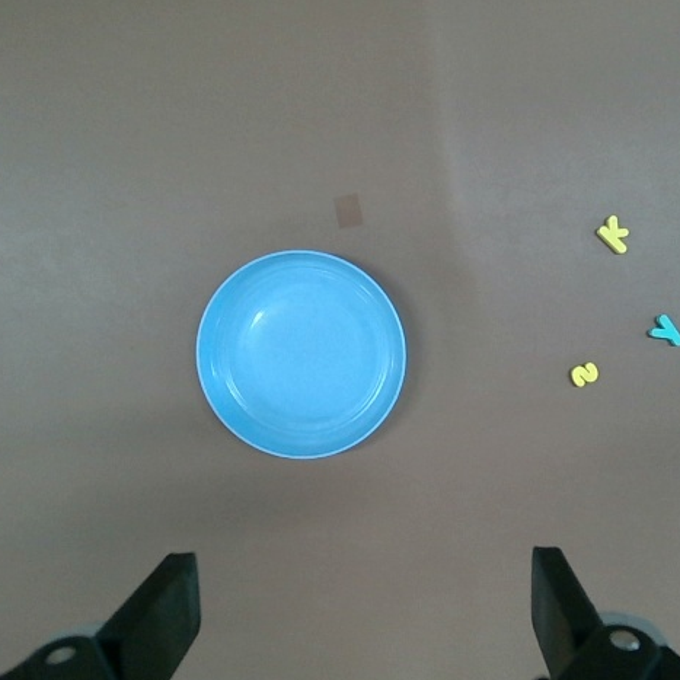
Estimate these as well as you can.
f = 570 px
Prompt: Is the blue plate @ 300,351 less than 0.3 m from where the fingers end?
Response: No

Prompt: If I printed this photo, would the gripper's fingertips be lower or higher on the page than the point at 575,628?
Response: Higher

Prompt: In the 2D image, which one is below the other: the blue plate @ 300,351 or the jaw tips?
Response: The jaw tips

